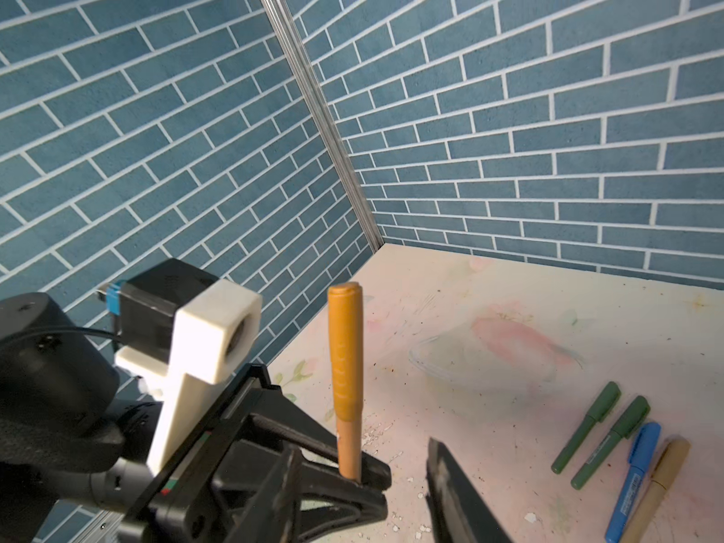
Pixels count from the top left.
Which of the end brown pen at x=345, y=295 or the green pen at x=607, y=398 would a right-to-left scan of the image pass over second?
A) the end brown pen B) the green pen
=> A) the end brown pen
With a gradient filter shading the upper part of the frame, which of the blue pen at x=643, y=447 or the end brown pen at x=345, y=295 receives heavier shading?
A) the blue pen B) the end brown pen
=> B) the end brown pen
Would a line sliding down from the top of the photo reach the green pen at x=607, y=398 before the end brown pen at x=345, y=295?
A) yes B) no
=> B) no
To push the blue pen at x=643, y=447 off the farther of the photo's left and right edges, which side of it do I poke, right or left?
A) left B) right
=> B) right
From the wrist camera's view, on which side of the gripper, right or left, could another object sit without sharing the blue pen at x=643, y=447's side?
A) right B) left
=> B) left
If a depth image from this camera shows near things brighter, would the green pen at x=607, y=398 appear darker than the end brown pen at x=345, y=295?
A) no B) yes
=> B) yes
